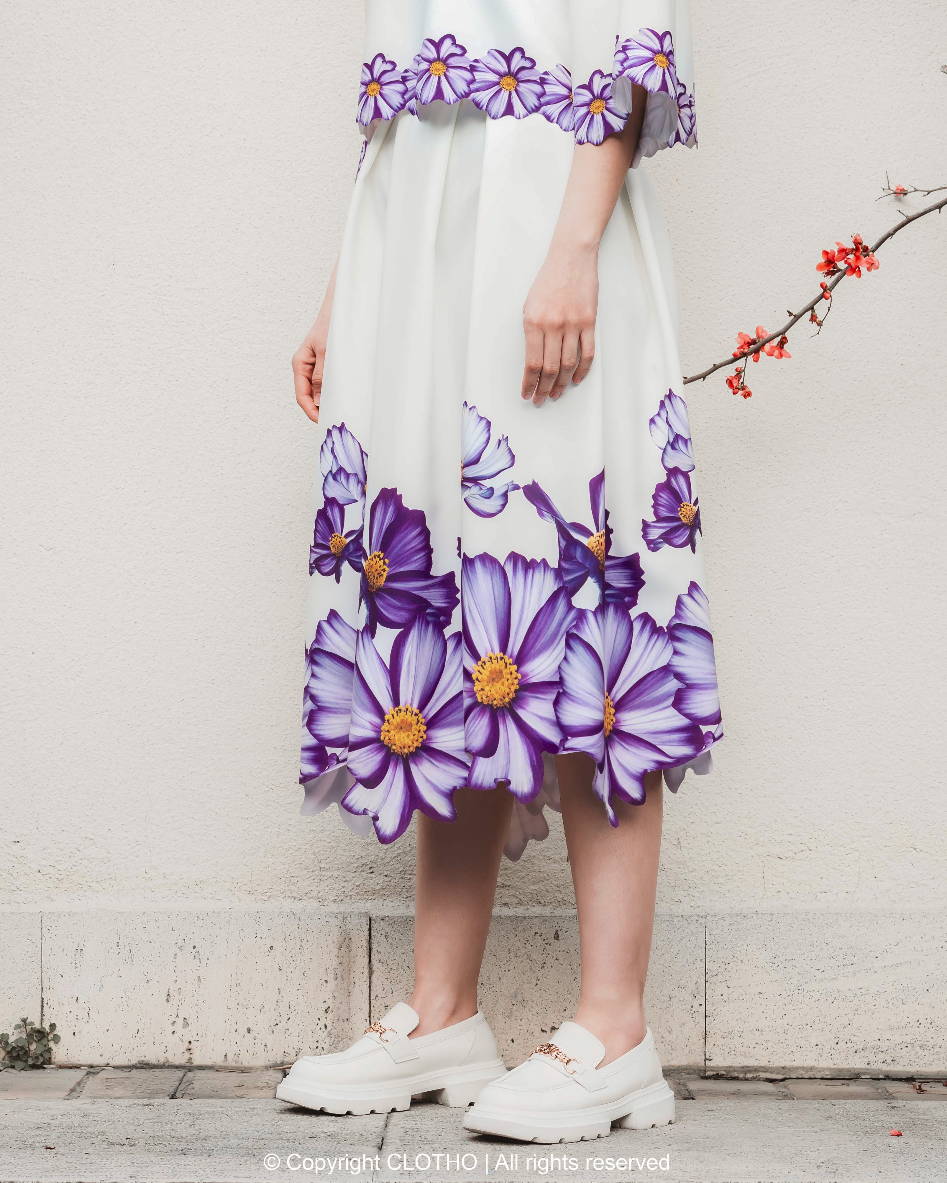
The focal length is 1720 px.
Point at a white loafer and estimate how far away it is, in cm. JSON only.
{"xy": [397, 1068], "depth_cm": 188.0}
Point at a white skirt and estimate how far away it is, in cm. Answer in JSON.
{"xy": [496, 497], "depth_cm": 180.7}
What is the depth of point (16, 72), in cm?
232.9
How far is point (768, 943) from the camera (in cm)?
223.6
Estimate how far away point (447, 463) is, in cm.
187.2
